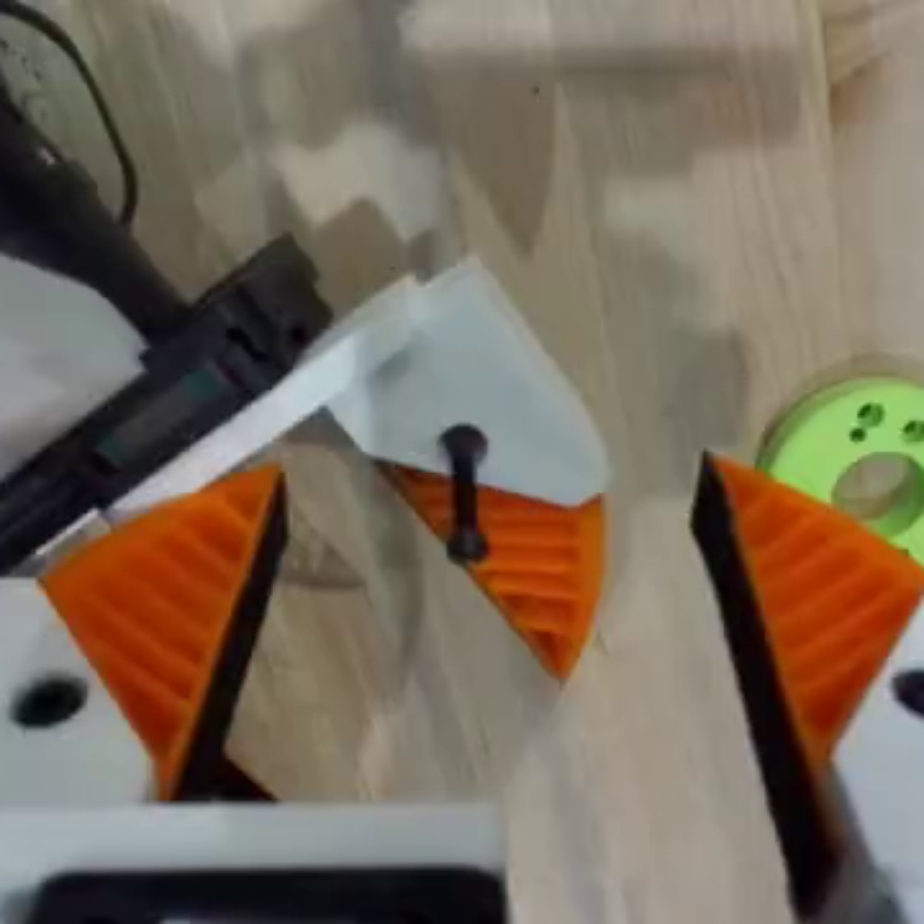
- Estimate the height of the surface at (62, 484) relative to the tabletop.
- Its height is 191 mm.
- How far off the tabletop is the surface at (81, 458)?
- Its height is 192 mm.
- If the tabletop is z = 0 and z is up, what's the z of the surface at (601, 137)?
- Its height is 0 mm.
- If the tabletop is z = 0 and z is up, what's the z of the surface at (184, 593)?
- It's 265 mm up.
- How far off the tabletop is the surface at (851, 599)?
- It's 266 mm up.
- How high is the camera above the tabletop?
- It's 364 mm up.
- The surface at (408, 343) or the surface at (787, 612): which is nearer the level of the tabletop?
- It's the surface at (408, 343).
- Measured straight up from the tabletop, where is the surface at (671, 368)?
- Its height is 0 mm.
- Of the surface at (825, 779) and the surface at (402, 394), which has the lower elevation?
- It's the surface at (402, 394).
